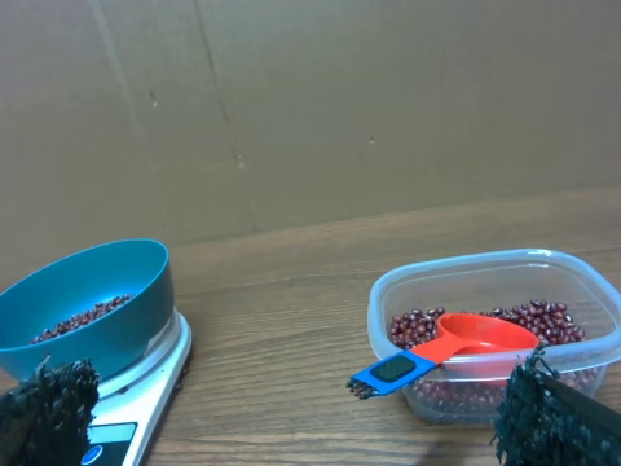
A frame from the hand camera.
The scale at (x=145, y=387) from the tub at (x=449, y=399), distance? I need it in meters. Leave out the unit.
0.244

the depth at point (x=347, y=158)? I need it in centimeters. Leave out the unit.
59.6

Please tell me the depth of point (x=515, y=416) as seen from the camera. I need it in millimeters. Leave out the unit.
92

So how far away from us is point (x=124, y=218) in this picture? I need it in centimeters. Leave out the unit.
67.6

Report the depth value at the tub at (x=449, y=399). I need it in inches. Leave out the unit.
10.6

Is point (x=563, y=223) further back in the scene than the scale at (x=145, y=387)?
Yes

